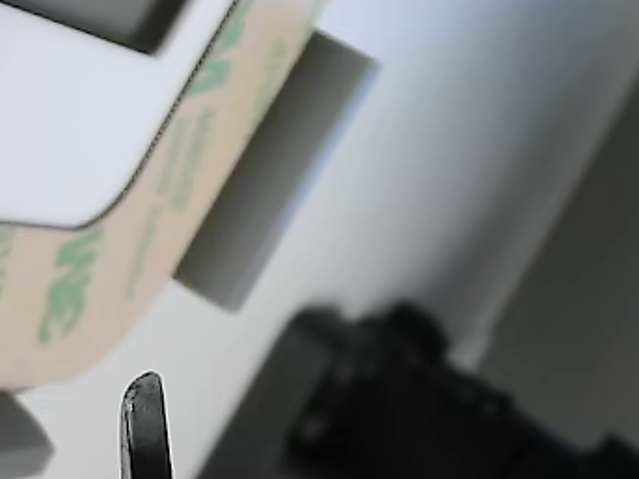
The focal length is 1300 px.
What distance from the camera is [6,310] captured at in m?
0.20

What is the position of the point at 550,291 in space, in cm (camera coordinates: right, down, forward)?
(15.9, 3.6, 88.3)

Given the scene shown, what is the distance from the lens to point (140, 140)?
0.677 ft

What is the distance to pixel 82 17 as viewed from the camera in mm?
177

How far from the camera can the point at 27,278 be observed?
0.20m

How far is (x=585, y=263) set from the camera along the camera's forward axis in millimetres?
875

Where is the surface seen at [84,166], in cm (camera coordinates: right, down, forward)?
(-3.6, -1.1, 19.7)

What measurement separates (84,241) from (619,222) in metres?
0.70

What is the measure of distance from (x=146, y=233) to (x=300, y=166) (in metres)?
0.03

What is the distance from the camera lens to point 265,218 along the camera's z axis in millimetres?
242

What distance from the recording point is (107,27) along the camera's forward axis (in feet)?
0.60

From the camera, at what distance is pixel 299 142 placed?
9.52 inches

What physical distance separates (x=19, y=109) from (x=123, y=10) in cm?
2.3

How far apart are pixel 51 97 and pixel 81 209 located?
2.8cm

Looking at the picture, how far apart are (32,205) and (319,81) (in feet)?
0.23

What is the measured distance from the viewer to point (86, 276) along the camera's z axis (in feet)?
0.71

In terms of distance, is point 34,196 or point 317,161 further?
point 317,161

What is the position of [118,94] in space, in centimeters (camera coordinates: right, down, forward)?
(-3.1, -2.2, 19.3)

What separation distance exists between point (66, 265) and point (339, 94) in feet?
0.21
